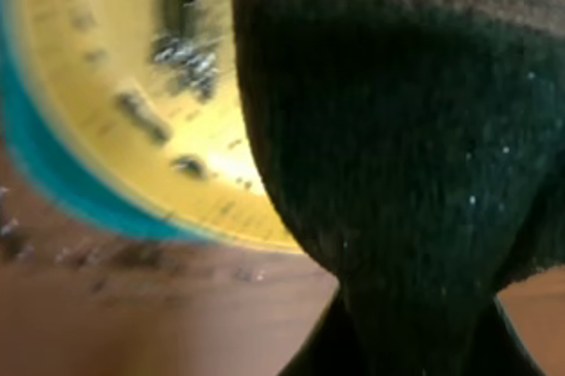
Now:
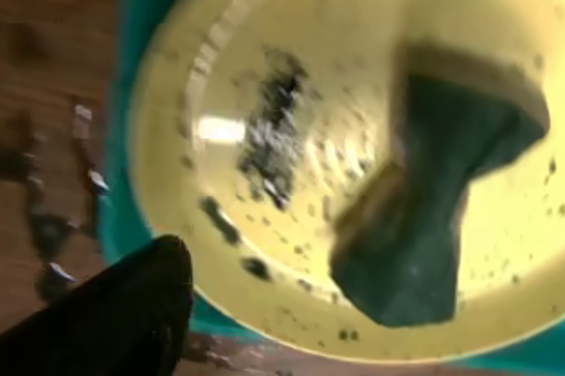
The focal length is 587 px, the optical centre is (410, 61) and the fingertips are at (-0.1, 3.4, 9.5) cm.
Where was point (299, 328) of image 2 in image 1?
[243, 222]
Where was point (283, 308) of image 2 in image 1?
[225, 204]
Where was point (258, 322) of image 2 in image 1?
[197, 220]
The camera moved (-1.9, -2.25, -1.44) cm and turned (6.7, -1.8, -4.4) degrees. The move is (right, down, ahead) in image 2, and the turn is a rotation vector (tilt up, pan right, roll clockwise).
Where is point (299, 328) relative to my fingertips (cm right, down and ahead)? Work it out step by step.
In image 1: (243, 222)
Lens distortion: small
Without the rotation = (243, 222) rotated by (-6.7, 1.8, 4.4) degrees = (242, 283)
Shift in x = 242 − 299 = -57 px
Pixels from centre = 242 − 410 = -168 px
Depth = (focal length × move right − pixels from centre × move ahead) ÷ shift = (587 × (-1.9) − (-168) × (-1.44)) ÷ (-57) = (-1115.3 − 241.92) ÷ (-57) = -1357.22 ÷ (-57) = 23.8 cm
Right of the camera = (x − centre x) × depth ÷ focal length = (299 − 410) × 23.8 ÷ 587 = -4.5 cm
Down from the camera = (y − centre y) × depth ÷ focal length = (328 − 61) × 23.8 ÷ 587 = 10.8 cm
From the fingertips = (right, down, depth) − fingertips = (-4.5, 10.8, 23.8) − (-0.1, 3.4, 9.5) = (-4.4, 7.4, 14.3) cm
Between the fingers? no
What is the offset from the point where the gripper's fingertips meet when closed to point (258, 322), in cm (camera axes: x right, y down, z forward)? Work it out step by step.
In image 1: (197, 220)
Lens distortion: small
Without the rotation = (197, 220) rotated by (-6.7, 1.8, 4.4) degrees = (196, 277)
Shift in x = 196 − 258 = -62 px
Pixels from centre = 196 − 410 = -214 px
Depth = (focal length × move right − pixels from centre × move ahead) ÷ shift = (587 × (-1.9) − (-214) × (-1.44)) ÷ (-62) = (-1115.3 − 308.16) ÷ (-62) = -1423.46 ÷ (-62) = 23.0 cm
Right of the camera = (x − centre x) × depth ÷ focal length = (258 − 410) × 23.0 ÷ 587 = -6.0 cm
Down from the camera = (y − centre y) × depth ÷ focal length = (322 − 61) × 23.0 ÷ 587 = 10.2 cm
From the fingertips = (right, down, depth) − fingertips = (-6.0, 10.2, 23.0) − (-0.1, 3.4, 9.5) = (-5.9, 6.8, 13.5) cm
Between the fingers? no
